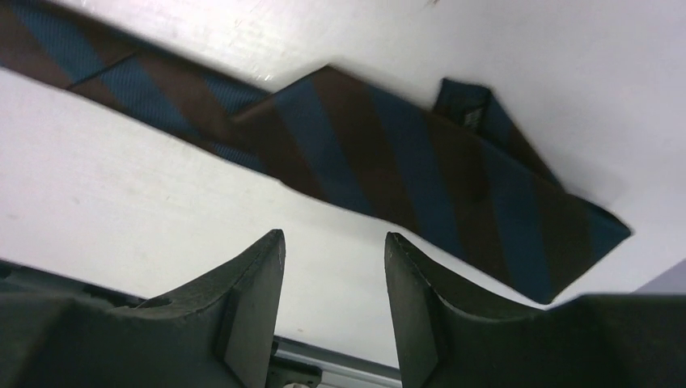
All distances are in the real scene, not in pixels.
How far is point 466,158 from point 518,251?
0.068 metres

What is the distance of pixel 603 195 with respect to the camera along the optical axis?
19.3 cm

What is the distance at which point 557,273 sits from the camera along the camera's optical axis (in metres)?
0.198

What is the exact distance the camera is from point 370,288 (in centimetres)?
26.0

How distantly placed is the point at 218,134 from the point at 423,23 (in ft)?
0.364

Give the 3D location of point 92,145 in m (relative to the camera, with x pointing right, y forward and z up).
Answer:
(-0.141, 0.198, 0.027)

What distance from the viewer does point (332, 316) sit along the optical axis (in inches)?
11.28

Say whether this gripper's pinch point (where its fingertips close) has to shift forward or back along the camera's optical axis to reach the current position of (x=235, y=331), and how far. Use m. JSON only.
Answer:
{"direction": "back", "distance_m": 0.070}

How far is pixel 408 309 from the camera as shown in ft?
0.319

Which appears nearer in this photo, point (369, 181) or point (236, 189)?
point (369, 181)

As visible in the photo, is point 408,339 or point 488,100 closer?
point 408,339

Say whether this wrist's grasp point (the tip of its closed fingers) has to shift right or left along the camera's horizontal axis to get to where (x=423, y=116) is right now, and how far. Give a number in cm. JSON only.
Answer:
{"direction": "right", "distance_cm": 4.1}

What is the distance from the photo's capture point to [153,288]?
0.925ft

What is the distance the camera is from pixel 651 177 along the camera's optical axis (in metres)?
0.183

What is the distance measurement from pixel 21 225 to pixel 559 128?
13.57 inches

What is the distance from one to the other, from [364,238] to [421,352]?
143mm

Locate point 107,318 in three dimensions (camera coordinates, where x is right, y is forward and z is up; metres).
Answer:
(-0.027, 0.041, -0.015)

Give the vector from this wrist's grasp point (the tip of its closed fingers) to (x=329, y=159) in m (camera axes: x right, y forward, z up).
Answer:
(-0.002, 0.029, 0.035)

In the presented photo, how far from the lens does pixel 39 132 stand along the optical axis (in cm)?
19.5

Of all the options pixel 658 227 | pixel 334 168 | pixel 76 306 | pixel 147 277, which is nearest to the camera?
pixel 76 306

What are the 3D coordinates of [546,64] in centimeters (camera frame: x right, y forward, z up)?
(9.1, 15.3, 5.7)

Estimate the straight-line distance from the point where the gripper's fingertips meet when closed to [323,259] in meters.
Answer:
0.099

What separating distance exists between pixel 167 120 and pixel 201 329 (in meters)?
0.146

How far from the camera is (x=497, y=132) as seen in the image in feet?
0.554

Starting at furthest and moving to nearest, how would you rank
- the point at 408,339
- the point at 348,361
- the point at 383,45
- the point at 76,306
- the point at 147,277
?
the point at 348,361 → the point at 147,277 → the point at 383,45 → the point at 408,339 → the point at 76,306

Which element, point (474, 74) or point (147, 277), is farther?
point (147, 277)

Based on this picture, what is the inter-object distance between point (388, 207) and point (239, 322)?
12.3cm
